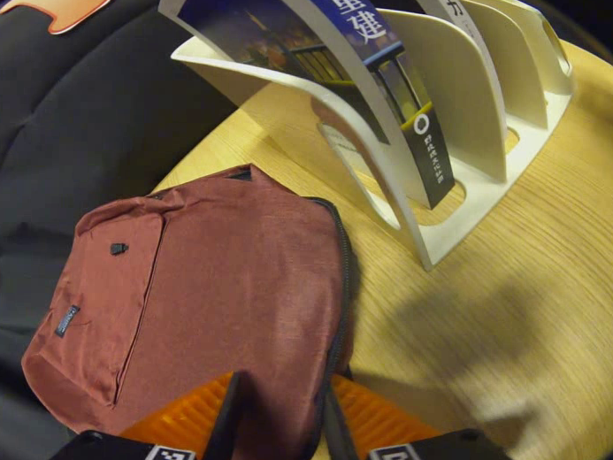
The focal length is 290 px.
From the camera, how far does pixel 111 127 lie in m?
0.382

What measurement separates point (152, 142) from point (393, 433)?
55.2 cm

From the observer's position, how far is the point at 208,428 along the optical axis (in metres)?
0.068

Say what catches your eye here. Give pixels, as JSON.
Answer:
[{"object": "blue book", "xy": [342, 18]}, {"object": "white bookshelf rack", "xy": [485, 196]}, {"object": "dark red schoolbag", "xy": [202, 293]}, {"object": "wooden table", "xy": [545, 293]}]

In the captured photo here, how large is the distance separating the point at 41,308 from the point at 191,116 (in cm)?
56.9

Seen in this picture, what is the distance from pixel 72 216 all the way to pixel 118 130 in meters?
0.233

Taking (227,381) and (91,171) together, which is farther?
(91,171)

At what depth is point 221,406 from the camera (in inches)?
3.38

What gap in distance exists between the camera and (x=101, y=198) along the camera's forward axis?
1.496ft

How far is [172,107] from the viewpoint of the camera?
41.7cm

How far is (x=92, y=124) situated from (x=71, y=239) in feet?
0.962

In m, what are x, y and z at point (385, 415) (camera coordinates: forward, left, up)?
(0.080, -0.032, -0.075)

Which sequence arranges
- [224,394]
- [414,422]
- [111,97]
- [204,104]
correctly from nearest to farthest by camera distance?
[414,422]
[224,394]
[111,97]
[204,104]

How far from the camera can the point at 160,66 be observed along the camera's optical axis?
34.9 centimetres

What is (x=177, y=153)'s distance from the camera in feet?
1.586

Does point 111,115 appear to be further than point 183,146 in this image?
No

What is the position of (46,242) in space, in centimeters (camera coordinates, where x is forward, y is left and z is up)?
(42.6, 56.5, -1.0)

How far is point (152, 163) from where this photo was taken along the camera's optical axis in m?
0.470
